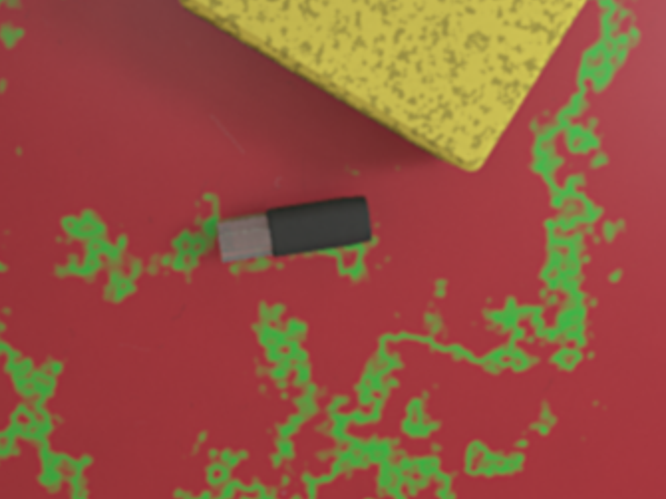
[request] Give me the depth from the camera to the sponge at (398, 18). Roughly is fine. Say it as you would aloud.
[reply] Twenty-three centimetres
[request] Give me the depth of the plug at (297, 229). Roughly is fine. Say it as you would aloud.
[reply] Twenty-six centimetres
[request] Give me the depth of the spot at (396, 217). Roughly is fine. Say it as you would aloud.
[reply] Twenty-seven centimetres
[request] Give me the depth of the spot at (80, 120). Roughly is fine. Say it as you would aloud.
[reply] Twenty-five centimetres
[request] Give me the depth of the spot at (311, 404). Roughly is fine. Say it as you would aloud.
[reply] Twenty-eight centimetres
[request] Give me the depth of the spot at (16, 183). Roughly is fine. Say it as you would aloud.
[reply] Twenty-five centimetres
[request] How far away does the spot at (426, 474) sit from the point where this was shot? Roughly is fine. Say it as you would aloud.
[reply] Twenty-nine centimetres
